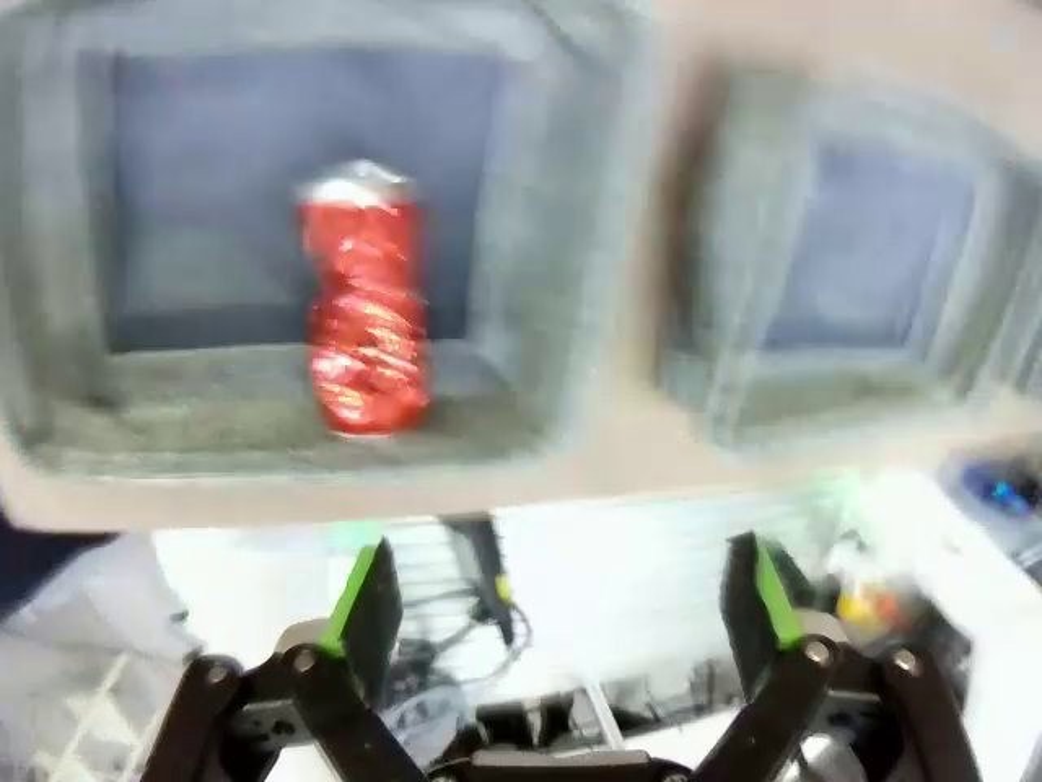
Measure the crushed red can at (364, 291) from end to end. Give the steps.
Real size: about 13.3 cm
Edges: (358, 161), (372, 433)
Apparent size = sqrt((372 - 358)^2 + (433 - 161)^2) = 272 px
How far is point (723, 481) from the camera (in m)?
0.45
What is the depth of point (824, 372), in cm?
39.9
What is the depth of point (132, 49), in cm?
19.7
